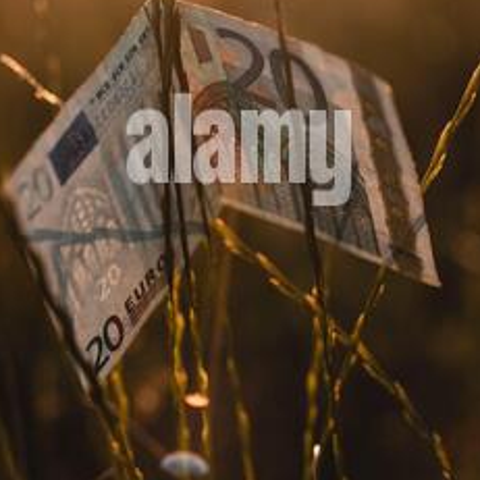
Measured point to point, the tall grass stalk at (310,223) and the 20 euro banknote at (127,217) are 6.5 cm apart.
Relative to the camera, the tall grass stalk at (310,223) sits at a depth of 49.2 cm.
